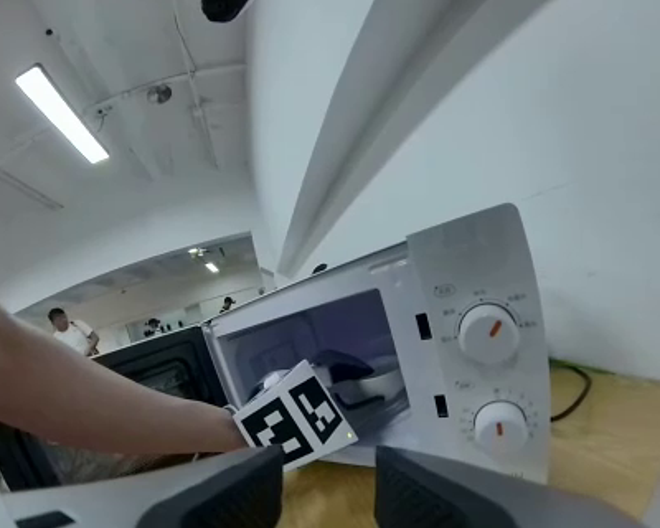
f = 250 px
Q: Tell me the distance from the viewpoint to the microwave at (x=477, y=335). Tell me briefly.
A: I'd estimate 5.6 inches.
Q: Give the 3D distance separating the spot at pixel (x=93, y=309) and the spot at pixel (x=400, y=177). Tell me briefly.
A: Looks like 230.3 inches.
Q: Check whether the distance from the camera to the spot at pixel (x=216, y=443) is below 3 inches. Yes or no?
A: No
